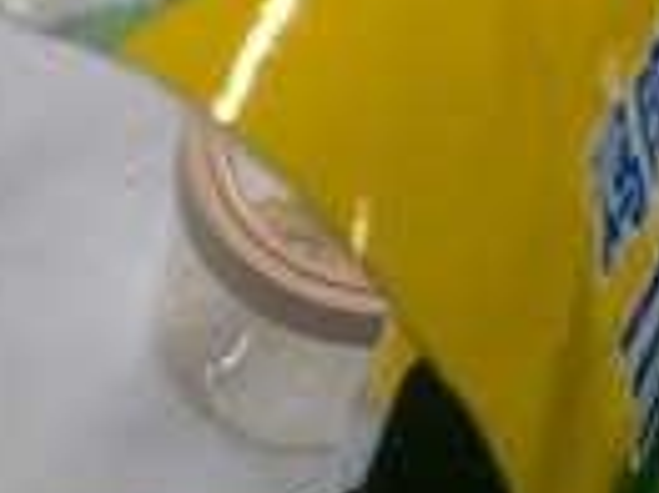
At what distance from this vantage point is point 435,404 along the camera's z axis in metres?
0.075

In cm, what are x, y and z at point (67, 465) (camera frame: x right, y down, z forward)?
(-6.3, 5.4, 29.2)

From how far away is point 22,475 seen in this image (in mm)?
289

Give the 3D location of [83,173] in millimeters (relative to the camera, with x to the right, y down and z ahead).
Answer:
(-68, -21, 330)

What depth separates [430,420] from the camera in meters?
0.073

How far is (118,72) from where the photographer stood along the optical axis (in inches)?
13.73

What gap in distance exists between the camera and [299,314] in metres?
0.227

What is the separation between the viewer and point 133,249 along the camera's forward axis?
0.322 meters

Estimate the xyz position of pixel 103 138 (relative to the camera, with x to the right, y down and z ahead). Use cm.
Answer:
(-6.4, -3.2, 33.6)

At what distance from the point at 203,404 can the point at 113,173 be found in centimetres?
7.5

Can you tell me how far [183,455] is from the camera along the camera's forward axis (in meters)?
0.297

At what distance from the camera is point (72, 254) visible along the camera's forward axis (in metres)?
0.318

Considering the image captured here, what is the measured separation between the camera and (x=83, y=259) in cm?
31.8
